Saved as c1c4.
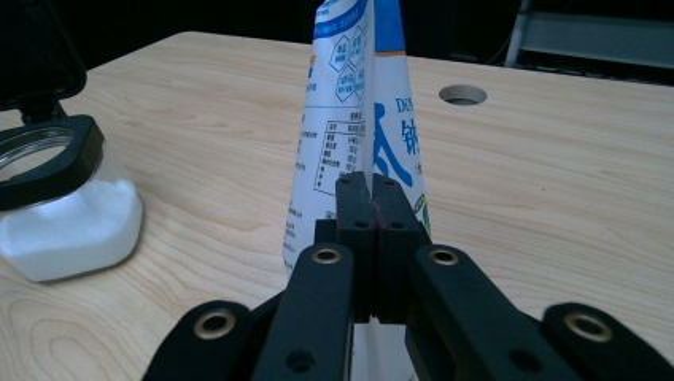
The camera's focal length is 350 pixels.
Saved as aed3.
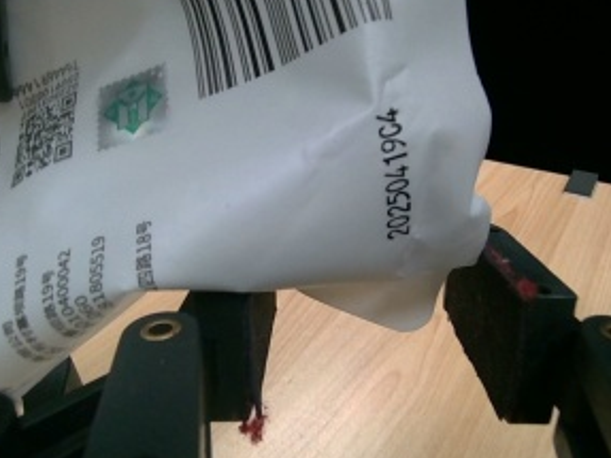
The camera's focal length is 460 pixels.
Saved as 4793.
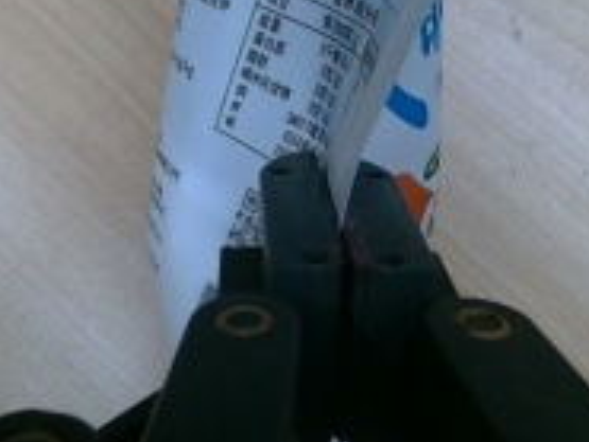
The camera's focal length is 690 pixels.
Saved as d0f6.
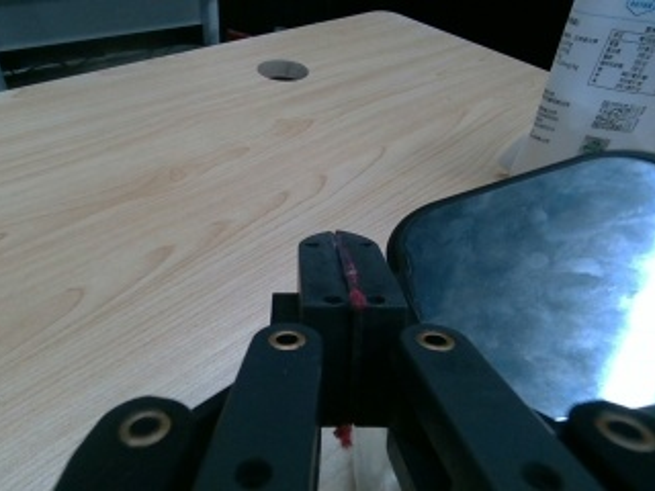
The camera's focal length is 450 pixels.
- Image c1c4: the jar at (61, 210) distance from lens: 21.7 centimetres
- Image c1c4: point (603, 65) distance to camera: 128.7 centimetres
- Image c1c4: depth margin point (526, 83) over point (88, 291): 15.5 centimetres
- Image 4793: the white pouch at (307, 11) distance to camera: 12.3 centimetres
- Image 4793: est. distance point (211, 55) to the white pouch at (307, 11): 2.2 centimetres
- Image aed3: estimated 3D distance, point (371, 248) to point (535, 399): 3.6 centimetres
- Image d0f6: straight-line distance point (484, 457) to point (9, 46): 164.9 centimetres
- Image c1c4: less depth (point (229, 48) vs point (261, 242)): point (261, 242)
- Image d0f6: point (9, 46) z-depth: 123.8 centimetres
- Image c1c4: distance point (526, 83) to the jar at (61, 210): 43.5 centimetres
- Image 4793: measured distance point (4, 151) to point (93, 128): 2.7 centimetres
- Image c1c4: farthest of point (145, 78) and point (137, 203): point (145, 78)
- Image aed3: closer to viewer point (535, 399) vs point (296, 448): point (535, 399)
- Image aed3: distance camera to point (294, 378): 23.1 centimetres
